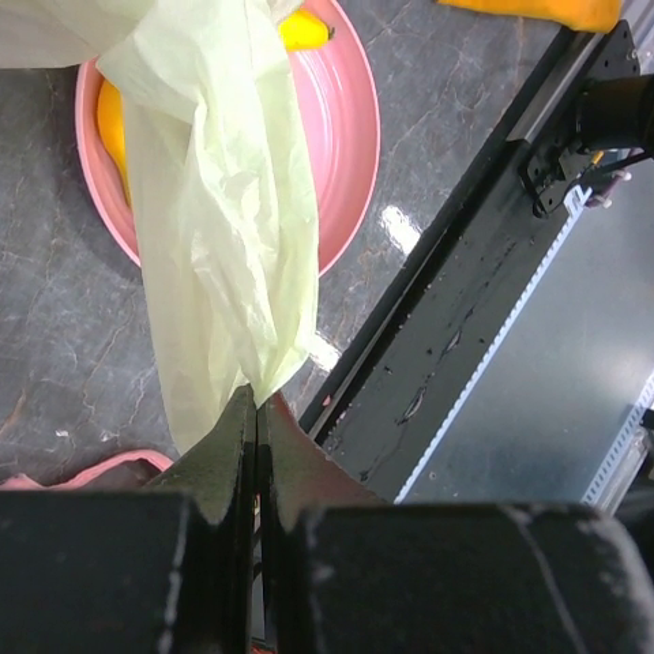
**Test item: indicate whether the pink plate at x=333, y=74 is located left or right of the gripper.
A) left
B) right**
B

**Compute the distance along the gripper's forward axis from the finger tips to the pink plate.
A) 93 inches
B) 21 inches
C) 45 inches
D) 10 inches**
D

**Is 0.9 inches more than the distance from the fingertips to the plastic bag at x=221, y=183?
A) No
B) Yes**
A

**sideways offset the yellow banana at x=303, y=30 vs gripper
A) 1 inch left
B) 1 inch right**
B

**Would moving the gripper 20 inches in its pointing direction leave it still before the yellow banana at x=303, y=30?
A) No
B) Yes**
A

